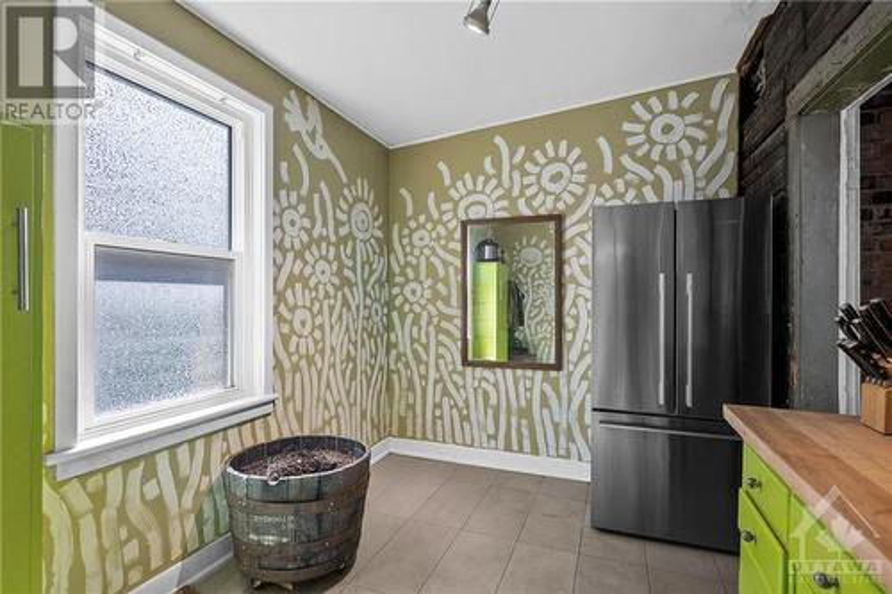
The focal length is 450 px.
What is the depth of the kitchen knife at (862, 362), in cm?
144.2
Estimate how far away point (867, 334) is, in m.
1.45
